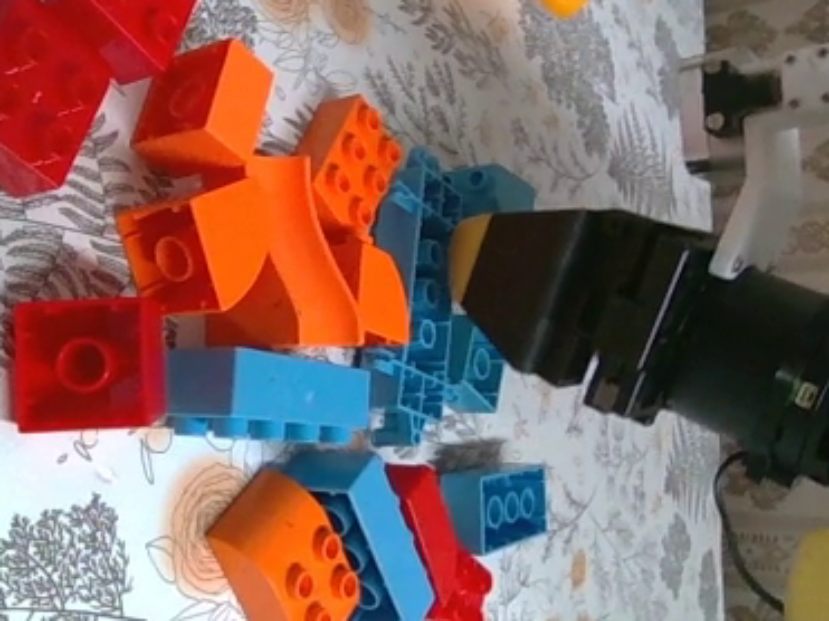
[request] Interpolating halfway from the red lego at <88, 371> toward the orange brick at <275, 546>, is the new point to the right or left of where you started?
(A) right
(B) left
[reply] A
[request] If the red lego at <88, 371> were nudged slightly to the right from the camera's view, would the red lego at <88, 371> and the orange brick at <275, 546> end up further apart or closer together?
(A) closer together
(B) further apart
[reply] A
